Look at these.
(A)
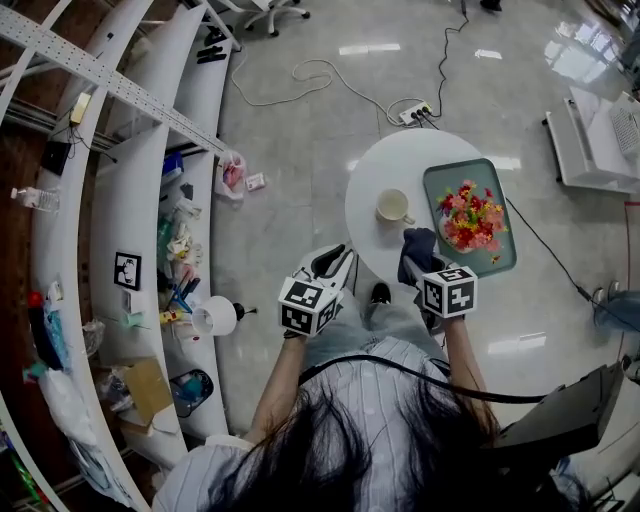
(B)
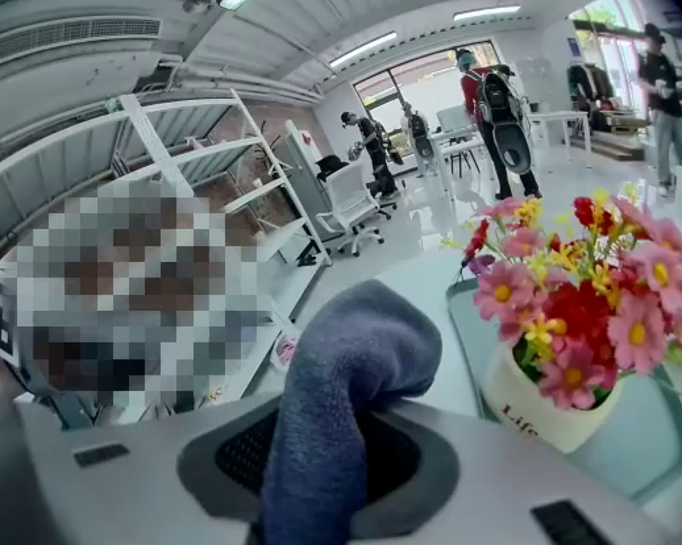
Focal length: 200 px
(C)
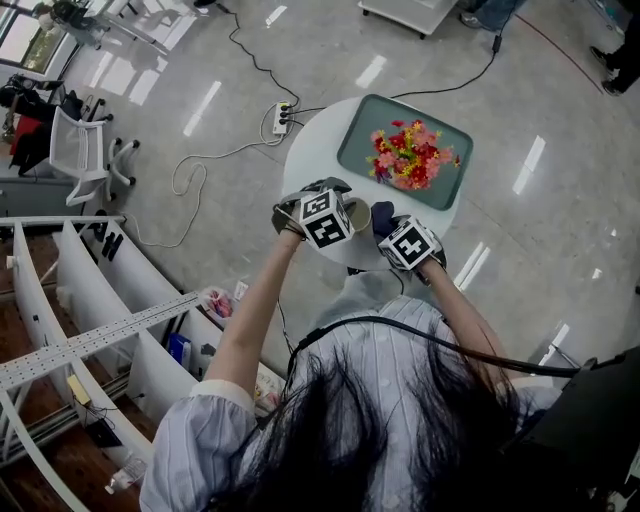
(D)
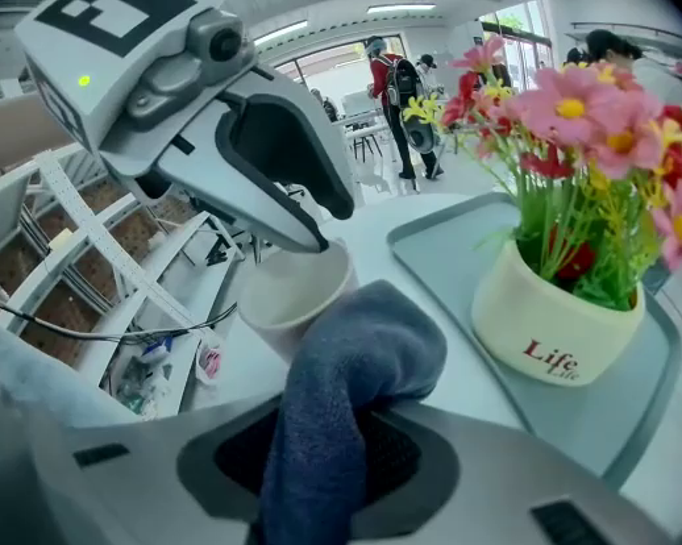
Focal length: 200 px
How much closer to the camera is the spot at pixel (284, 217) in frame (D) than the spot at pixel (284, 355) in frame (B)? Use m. 1.06m
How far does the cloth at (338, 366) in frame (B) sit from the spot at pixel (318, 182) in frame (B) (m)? 2.58m
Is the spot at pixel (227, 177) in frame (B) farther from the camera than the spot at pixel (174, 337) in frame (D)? yep
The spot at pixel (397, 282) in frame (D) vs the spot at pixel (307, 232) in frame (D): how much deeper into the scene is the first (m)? 0.11m
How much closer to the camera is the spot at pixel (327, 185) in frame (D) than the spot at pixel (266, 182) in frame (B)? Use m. 2.12m
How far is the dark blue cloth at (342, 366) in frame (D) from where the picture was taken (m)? 0.07m
